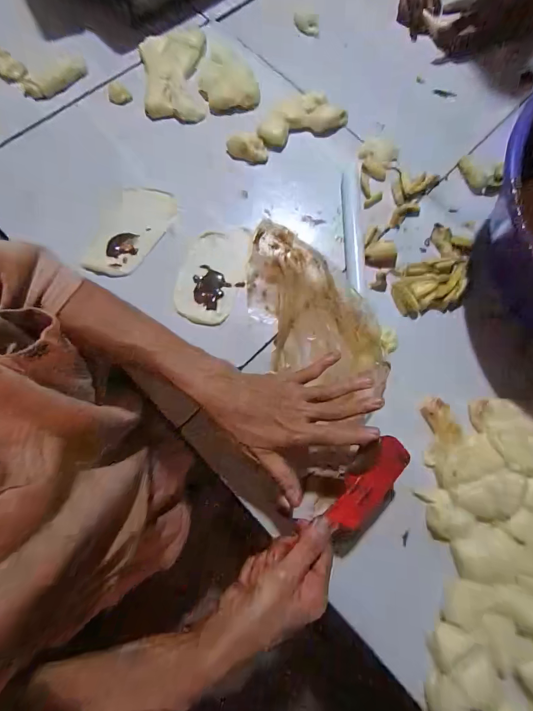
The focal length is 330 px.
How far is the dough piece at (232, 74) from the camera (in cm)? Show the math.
Opposite edges: (218, 42), (218, 115)
Real size ≈ 11.9 cm
Apparent size = 115 − 42 = 73 px
Depth = focal length × real size ÷ apparent size = 330 × 11.9 ÷ 73 = 53.8 cm
